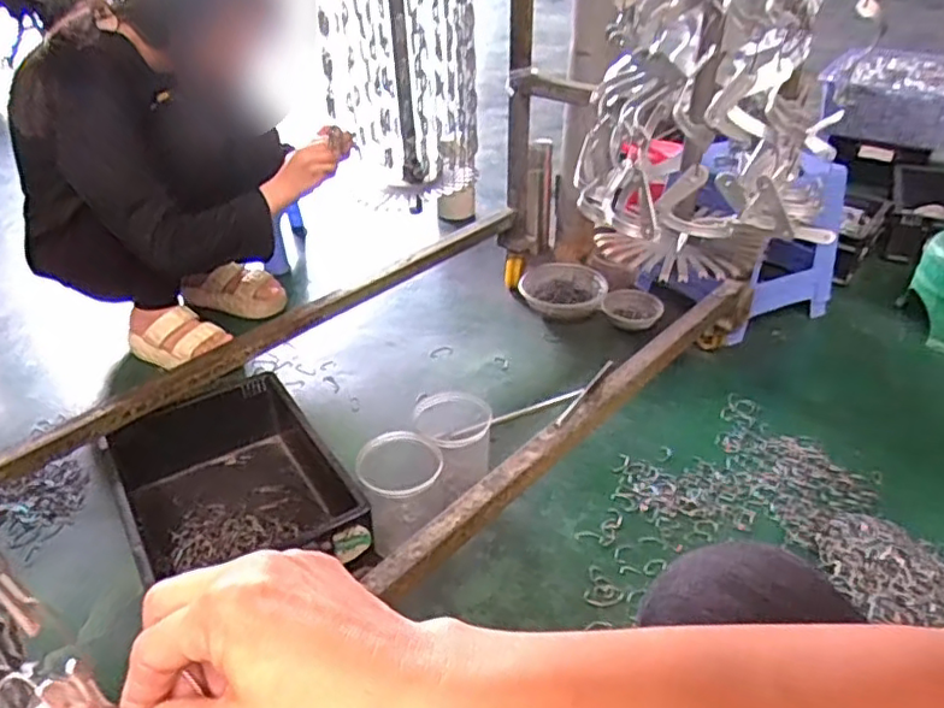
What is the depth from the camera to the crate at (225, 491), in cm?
91.2
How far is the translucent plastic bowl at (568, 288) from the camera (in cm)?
136.5
